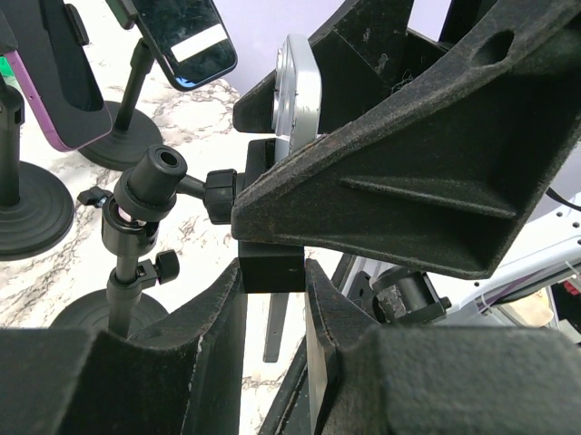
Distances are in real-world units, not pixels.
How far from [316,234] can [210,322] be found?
43mm

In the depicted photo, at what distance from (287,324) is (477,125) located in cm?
40.2

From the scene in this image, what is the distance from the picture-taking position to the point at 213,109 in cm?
61.5

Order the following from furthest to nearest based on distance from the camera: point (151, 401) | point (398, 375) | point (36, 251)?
point (36, 251) → point (151, 401) → point (398, 375)

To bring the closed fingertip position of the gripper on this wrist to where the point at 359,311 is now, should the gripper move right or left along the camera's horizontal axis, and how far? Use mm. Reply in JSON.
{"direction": "right", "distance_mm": 24}

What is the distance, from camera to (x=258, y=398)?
1.263 ft

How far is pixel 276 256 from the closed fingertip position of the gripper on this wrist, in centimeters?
2.9

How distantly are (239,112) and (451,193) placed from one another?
4.19 inches

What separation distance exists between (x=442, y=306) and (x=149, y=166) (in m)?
0.351

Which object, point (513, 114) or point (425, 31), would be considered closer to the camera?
point (513, 114)

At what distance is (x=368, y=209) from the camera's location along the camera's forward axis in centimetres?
10.6

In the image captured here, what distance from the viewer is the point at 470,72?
77 mm

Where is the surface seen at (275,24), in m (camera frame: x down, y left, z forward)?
(-0.348, 0.032, 0.620)

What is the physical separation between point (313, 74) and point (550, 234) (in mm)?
389

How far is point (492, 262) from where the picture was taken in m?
0.104

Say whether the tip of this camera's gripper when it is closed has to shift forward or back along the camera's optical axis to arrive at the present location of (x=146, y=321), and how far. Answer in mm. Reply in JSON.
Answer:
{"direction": "forward", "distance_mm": 209}

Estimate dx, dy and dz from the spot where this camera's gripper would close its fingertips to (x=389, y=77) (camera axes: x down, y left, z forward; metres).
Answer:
(-0.087, -0.052, 0.016)

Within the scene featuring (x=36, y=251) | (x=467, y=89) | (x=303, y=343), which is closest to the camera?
(x=467, y=89)

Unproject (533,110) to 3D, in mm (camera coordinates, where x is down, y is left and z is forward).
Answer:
(-28, -59, 87)

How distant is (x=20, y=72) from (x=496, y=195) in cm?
23.7

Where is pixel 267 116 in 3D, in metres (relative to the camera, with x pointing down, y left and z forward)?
(-0.050, 0.012, 0.169)

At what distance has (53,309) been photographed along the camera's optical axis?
1.069ft

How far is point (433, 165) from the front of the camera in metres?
0.098

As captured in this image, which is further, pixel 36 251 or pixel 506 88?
pixel 36 251

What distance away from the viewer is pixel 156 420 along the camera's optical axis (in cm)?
5.6

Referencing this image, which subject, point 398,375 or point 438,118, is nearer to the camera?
point 398,375

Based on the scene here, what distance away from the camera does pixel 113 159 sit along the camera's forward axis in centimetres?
43.3
